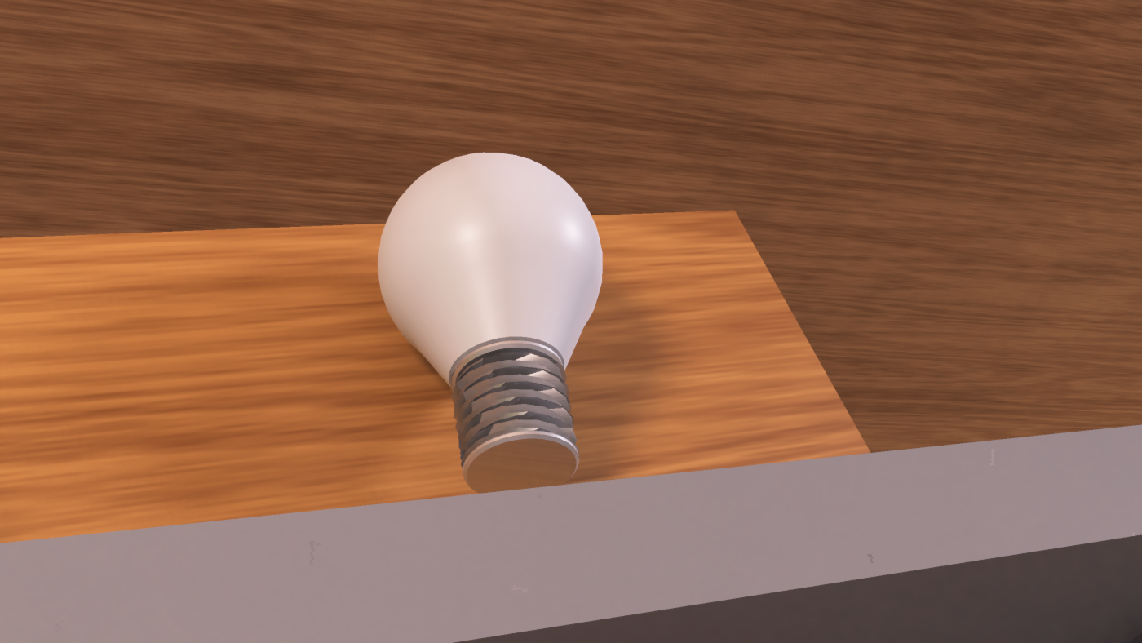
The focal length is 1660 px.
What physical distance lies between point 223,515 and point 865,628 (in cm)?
9.4

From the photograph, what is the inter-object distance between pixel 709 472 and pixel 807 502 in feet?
0.036

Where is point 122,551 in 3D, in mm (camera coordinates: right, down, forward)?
(-36, 18, 132)

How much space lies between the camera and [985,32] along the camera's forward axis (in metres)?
0.693

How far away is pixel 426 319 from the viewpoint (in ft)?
0.790

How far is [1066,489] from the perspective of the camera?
185 mm

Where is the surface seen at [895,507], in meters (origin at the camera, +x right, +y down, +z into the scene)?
(0.034, 0.019, 0.172)

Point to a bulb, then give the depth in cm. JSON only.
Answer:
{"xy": [497, 307], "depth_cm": 23.6}

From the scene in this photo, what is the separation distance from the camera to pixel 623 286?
0.290 meters

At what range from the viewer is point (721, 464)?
0.894 ft

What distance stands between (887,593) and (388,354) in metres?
0.109

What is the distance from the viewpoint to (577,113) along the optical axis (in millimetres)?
666

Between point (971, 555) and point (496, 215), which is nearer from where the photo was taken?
point (971, 555)

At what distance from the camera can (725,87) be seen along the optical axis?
0.677m

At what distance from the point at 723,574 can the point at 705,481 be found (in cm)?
1.1

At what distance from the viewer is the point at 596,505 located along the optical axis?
0.155 meters

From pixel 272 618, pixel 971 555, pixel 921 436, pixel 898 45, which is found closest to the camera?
pixel 272 618

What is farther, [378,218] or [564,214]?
[378,218]
